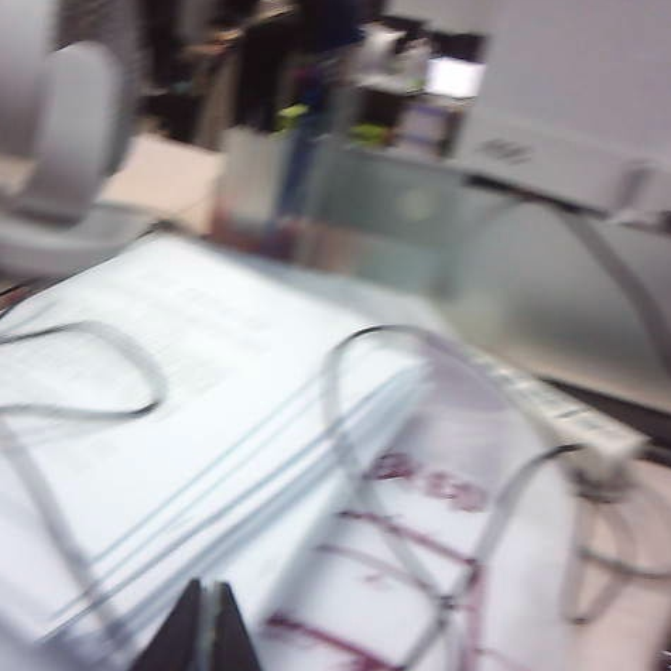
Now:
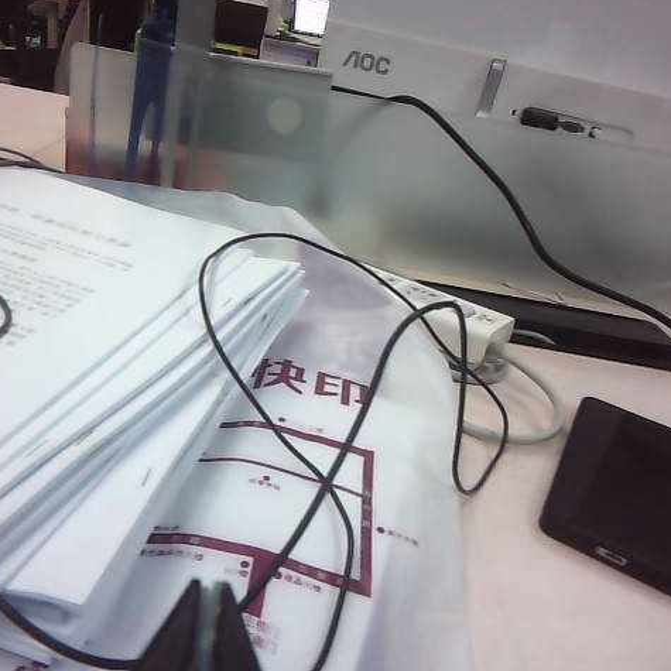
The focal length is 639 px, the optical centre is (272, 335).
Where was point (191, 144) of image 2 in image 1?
[327, 224]
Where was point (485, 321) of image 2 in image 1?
[612, 436]
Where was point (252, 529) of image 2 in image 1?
[357, 627]
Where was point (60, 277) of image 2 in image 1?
[204, 355]
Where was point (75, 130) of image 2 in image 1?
[222, 202]
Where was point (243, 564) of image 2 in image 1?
[347, 661]
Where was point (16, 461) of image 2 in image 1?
[161, 536]
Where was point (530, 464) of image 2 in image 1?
[648, 597]
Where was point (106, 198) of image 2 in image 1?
[247, 277]
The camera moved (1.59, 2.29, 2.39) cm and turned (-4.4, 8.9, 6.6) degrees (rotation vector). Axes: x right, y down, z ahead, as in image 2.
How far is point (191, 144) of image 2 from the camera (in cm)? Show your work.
In image 1: (327, 224)
Lens distortion: small
Without the rotation = (327, 224) rotated by (4.4, -8.9, -6.6) degrees = (212, 173)
Shift in y = 173 - 144 = 29 px
Pixels from centre = 173 - 335 = -162 px
Depth = (focal length × move down - pixels from centre × move ahead) / shift = (639 × 2.29 - (-162) × 2.39) / 29 = (1463.31 - (-387.18)) / 29 = 1850.49 / 29 = 63.8 cm
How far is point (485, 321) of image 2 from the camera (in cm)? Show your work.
In image 1: (612, 436)
Lens distortion: small
Without the rotation = (612, 436) rotated by (4.4, -8.9, -6.6) degrees = (498, 350)
Shift in y = 350 - 321 = 29 px
Pixels from centre = 350 - 335 = 15 px
Depth = (focal length × move down - pixels from centre × move ahead) / shift = (639 × 2.29 - 15 × 2.39) / 29 = (1463.31 - 35.85) / 29 = 1427.46 / 29 = 49.2 cm
